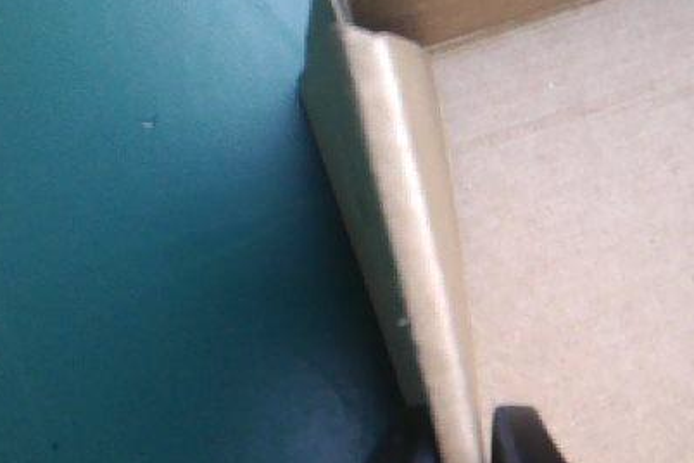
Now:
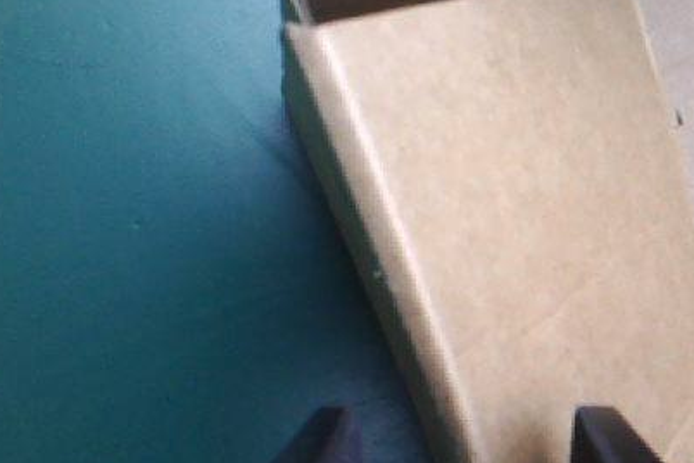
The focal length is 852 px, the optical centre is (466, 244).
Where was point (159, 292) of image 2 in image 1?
[167, 200]
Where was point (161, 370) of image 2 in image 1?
[163, 285]
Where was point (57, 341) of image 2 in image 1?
[52, 242]
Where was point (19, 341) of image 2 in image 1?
[10, 238]
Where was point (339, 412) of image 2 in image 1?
on the gripper
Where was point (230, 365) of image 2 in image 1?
[238, 286]
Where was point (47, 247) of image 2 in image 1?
[48, 138]
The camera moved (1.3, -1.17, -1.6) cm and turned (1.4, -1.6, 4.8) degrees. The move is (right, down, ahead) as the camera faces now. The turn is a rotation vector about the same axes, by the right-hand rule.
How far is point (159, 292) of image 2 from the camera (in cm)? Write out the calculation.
Same point in image 1: (167, 200)
Lens distortion: small
Without the rotation = (167, 200) rotated by (-1.4, 1.6, -4.8) degrees = (192, 245)
Parallax in y = 245 − 292 = -47 px
Pixels from centre = 245 − 244 = 1 px
Depth = (focal length × move down − pixels from centre × move ahead) ÷ parallax = (852 × (-1.17) − 1 × (-1.6)) ÷ (-47) = (-996.84 − (-1.6)) ÷ (-47) = -995.24 ÷ (-47) = 21.2 cm
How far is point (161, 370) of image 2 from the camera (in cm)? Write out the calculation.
Same point in image 1: (163, 285)
Lens distortion: small
Without the rotation = (163, 285) rotated by (-1.4, 1.6, -4.8) degrees = (194, 329)
Parallax in y = 329 − 370 = -41 px
Pixels from centre = 329 − 244 = 85 px
Depth = (focal length × move down − pixels from centre × move ahead) ÷ parallax = (852 × (-1.17) − 85 × (-1.6)) ÷ (-41) = (-996.84 − (-136)) ÷ (-41) = -860.84 ÷ (-41) = 21.0 cm
